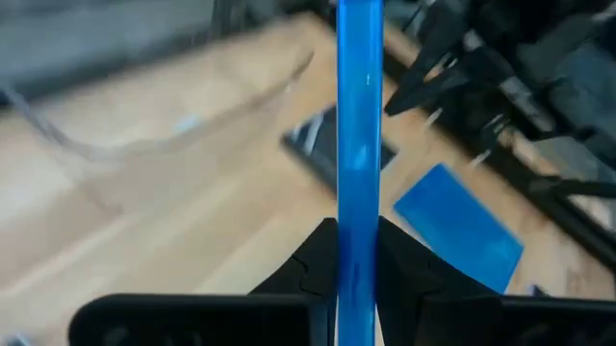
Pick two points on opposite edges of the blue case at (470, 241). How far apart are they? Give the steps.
True size: about 17.8 cm
Edge pixels: (415, 185), (509, 280)
Apparent size = sqrt((509 - 415)^2 + (280 - 185)^2) = 134 px
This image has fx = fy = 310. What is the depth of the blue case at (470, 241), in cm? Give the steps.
Distance from the camera = focal length * true size / apparent size = 310 * 17.8 / 134 = 41.2 cm
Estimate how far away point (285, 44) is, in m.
0.537
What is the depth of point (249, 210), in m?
0.336
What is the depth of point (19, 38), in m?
0.315
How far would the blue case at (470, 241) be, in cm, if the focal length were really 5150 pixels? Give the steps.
Distance from the camera = focal length * true size / apparent size = 5150 * 17.8 / 134 = 684.1 cm
